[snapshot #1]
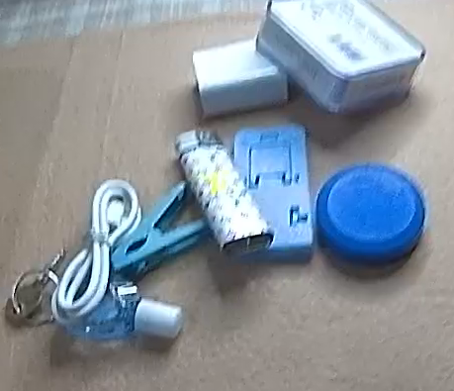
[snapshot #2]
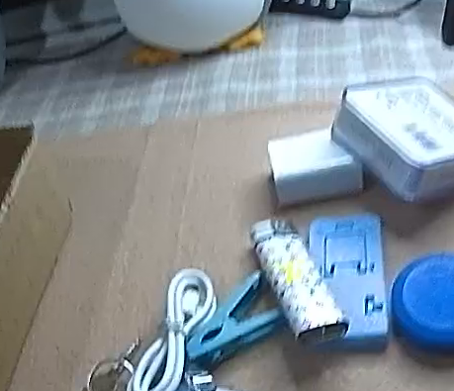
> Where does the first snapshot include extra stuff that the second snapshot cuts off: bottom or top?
bottom
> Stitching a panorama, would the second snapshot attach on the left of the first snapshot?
yes
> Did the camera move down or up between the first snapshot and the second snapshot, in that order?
up
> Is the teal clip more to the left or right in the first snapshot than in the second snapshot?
left
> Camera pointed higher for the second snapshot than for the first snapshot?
yes
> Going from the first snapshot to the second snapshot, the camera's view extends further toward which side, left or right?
left
